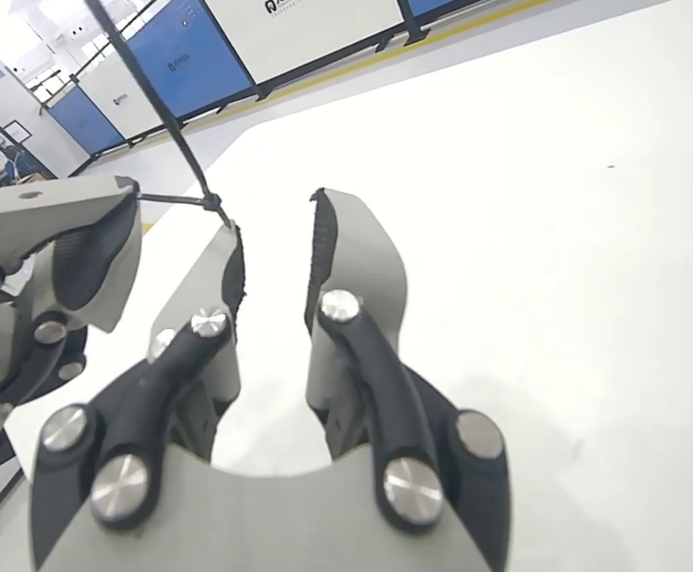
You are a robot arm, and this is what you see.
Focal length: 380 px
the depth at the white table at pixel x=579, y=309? 218 millimeters
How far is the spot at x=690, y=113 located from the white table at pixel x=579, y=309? 161 millimeters
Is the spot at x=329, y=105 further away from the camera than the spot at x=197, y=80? no
